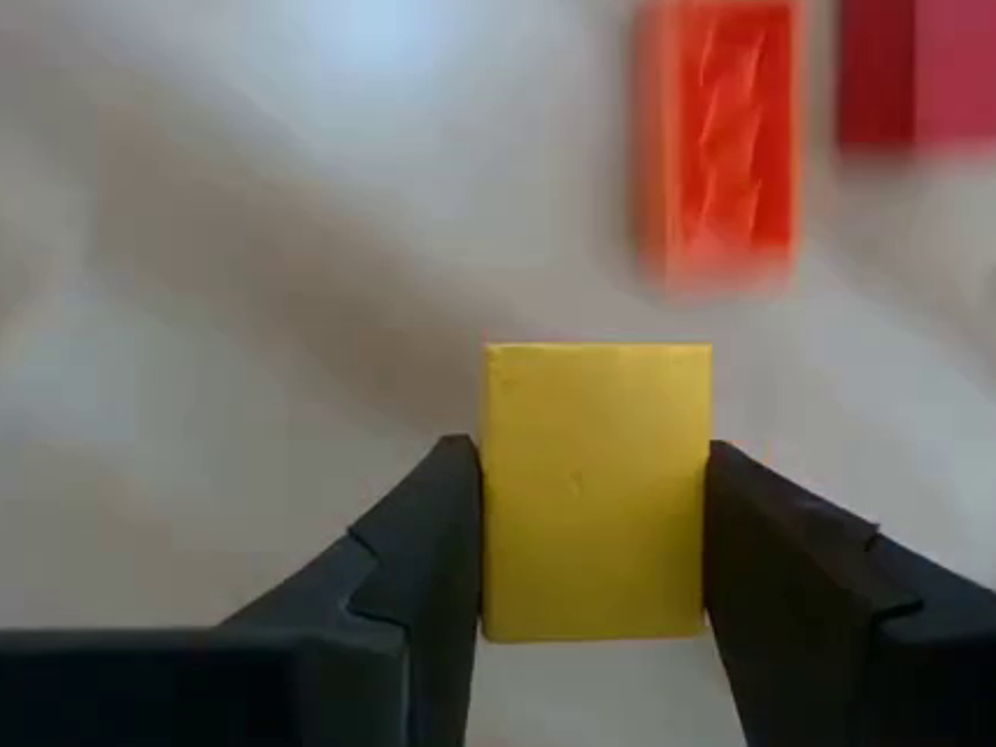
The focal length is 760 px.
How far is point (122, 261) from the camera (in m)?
0.17
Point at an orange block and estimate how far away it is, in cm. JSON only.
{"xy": [717, 47], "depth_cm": 16.6}
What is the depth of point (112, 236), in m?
0.17
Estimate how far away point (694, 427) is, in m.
0.10
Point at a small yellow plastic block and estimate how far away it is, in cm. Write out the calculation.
Pixel: (596, 429)
Opposite edges: (596, 345), (596, 638)
Size in pixels = 638 - 345 = 293 px
True size ≈ 3.7 cm
Depth = focal length × true size / size in pixels = 760 × 3.7 / 293 = 9.6 cm
